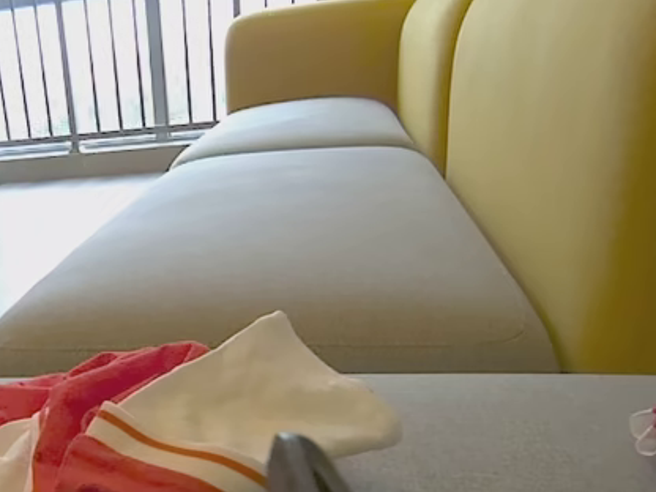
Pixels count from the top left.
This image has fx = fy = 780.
camera range to pixel (156, 451): 27.4cm.
camera range to pixel (245, 249): 97.0cm.
camera range to pixel (128, 117): 408.8cm.
camera range to pixel (598, 469): 41.4cm.
camera range to pixel (311, 7): 290.4cm.
camera range to pixel (521, 368): 75.4cm.
pixel (259, 264) depth estimate: 91.0cm.
direct distance pixel (598, 469)–pixel (311, 7): 266.4cm.
